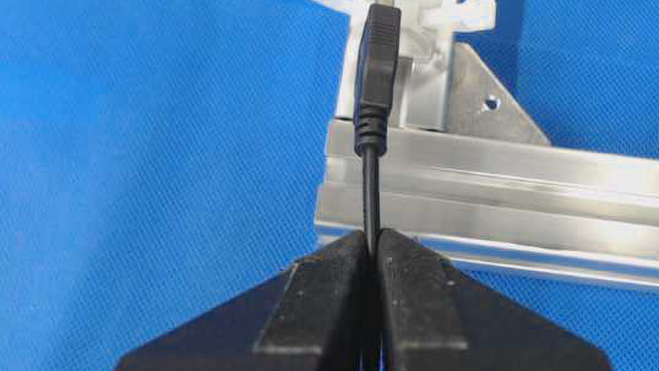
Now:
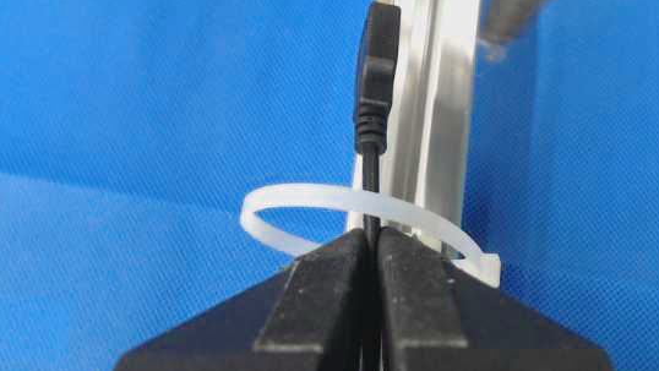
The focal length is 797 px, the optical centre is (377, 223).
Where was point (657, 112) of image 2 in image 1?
out of view
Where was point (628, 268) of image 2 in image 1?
[625, 46]
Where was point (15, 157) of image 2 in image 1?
out of view
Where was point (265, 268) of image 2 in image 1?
[283, 44]
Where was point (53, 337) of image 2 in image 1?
[87, 103]
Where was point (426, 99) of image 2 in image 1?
out of view
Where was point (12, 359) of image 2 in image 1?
[50, 121]
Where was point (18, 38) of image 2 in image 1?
out of view
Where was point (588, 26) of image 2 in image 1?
out of view
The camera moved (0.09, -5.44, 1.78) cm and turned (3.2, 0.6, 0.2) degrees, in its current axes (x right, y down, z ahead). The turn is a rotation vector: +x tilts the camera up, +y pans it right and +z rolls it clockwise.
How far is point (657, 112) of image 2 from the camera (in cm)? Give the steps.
Match in image 1: out of view, so can't triangulate
Depth ≈ 25.0 cm
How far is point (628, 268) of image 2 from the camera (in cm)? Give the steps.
Match in image 1: (625, 46)
Lens distortion: small
With the camera's turn undone = (625, 46) rotated by (-3.2, -0.6, -0.2) degrees = (613, 92)
Shift in y = 92 − 268 = -176 px
Pixels from centre = 92 − 223 = -131 px
Depth = (focal length × move down − pixels from centre × move ahead) ÷ shift = (797 × (-5.44) − (-131) × 1.78) ÷ (-176) = (-4335.68 − (-233.18)) ÷ (-176) = -4102.5 ÷ (-176) = 23.3 cm
